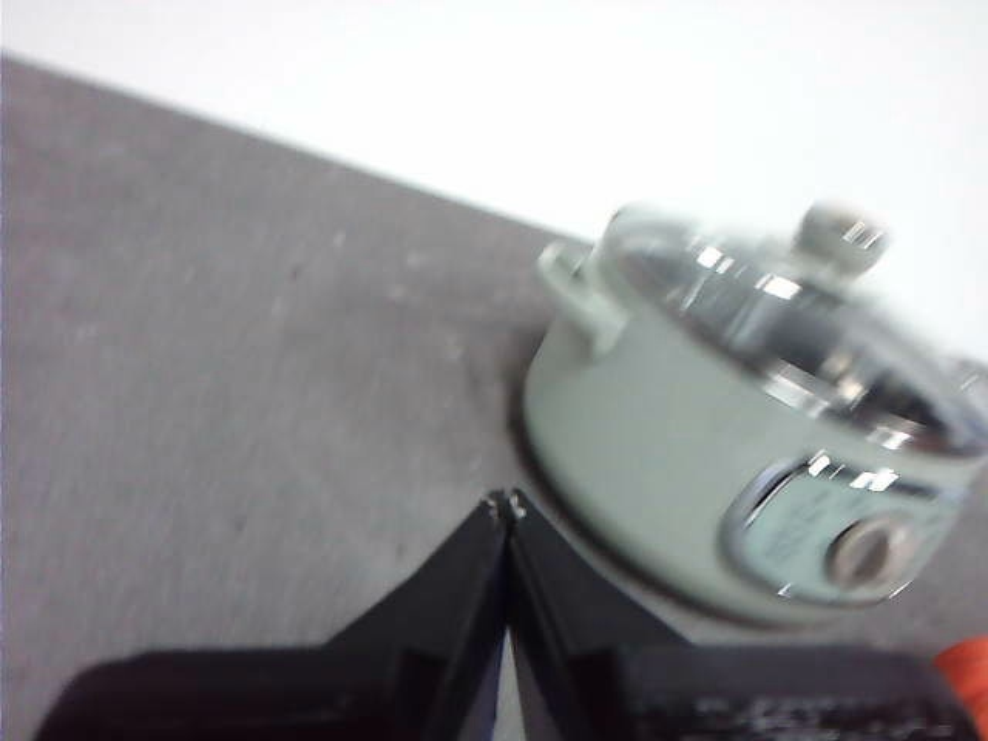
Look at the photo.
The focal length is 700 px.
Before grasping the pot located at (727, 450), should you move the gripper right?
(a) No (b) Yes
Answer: b
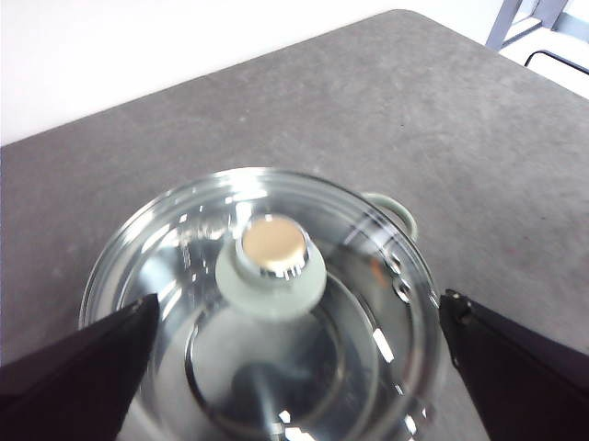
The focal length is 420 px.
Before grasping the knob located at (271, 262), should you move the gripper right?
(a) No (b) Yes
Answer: a
